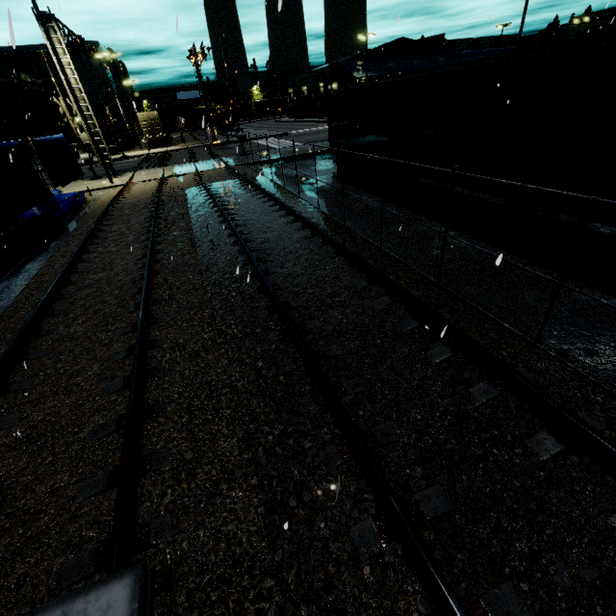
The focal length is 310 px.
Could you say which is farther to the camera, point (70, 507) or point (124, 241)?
point (124, 241)

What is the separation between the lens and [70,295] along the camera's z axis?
7.09 meters

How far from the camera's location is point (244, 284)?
21.9 ft

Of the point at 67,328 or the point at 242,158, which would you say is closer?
the point at 67,328

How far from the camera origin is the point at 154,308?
6.21 m

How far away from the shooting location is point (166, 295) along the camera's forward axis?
260 inches

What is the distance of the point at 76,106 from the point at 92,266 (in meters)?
18.4

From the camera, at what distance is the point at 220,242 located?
9.09 meters

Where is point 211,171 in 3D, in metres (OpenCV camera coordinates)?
(-6.36, -8.96, 20.27)

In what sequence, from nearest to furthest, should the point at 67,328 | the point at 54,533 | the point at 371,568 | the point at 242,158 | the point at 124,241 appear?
the point at 371,568, the point at 54,533, the point at 67,328, the point at 124,241, the point at 242,158

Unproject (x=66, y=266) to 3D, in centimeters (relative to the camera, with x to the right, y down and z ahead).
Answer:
(-633, -110, 809)

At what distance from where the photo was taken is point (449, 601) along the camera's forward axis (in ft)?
6.96

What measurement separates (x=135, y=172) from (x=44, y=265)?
1758 cm

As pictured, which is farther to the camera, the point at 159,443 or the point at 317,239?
the point at 317,239

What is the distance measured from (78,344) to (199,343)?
2.25 m

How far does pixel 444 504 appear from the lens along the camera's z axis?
280 cm

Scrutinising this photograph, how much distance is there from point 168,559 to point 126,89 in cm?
8983

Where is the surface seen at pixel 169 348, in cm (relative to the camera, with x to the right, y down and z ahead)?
(-228, 68, 509)

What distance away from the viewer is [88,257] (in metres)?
9.07

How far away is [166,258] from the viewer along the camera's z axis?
8.37m

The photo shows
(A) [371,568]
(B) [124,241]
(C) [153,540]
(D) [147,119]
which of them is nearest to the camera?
(A) [371,568]

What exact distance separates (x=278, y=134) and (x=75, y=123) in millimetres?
24989

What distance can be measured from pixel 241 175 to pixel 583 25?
87709 mm
